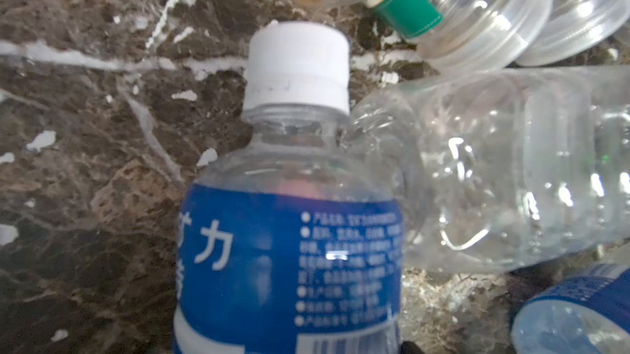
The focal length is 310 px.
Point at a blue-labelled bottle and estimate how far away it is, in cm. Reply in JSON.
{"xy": [287, 332], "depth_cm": 6.3}
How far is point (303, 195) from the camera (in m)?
0.07
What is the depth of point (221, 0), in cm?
12.0
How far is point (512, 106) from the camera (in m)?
0.09
